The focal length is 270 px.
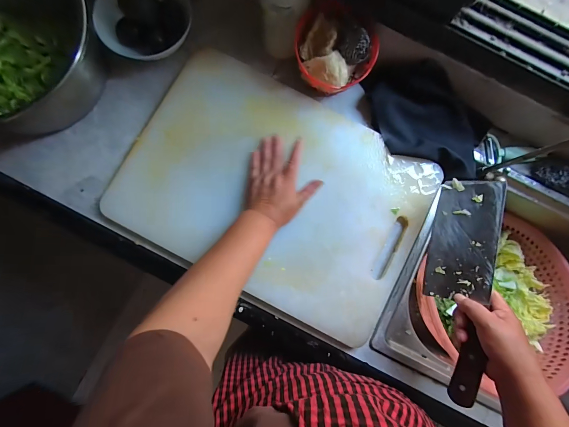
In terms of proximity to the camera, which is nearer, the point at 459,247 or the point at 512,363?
the point at 512,363

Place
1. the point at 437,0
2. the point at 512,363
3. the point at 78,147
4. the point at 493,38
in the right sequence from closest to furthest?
the point at 512,363 → the point at 437,0 → the point at 493,38 → the point at 78,147

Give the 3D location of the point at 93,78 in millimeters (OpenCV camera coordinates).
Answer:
(-312, -222, 456)

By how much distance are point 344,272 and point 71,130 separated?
0.529 metres

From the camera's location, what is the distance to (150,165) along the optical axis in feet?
1.562

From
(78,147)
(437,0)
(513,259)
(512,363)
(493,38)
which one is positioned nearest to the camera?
(512,363)

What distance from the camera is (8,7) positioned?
44.3 cm

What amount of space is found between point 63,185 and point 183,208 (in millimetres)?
207

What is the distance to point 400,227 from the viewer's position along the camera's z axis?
1.531 feet

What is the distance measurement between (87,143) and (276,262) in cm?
38.9

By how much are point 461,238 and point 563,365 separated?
386 mm

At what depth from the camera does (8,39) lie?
1.484ft

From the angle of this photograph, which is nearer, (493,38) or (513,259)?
(493,38)

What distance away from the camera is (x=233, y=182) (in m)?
0.475

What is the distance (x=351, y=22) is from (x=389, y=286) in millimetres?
433

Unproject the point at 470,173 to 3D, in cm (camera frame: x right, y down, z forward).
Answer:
(32.1, -6.9, 45.4)

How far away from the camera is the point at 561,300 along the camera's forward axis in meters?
0.554

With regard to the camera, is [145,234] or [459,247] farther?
[145,234]

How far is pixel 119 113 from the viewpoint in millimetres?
489

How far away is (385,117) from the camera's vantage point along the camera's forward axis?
0.475 meters

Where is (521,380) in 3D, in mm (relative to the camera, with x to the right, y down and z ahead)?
(266, 187, 292)

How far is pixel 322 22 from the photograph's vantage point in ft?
1.398

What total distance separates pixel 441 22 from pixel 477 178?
249mm
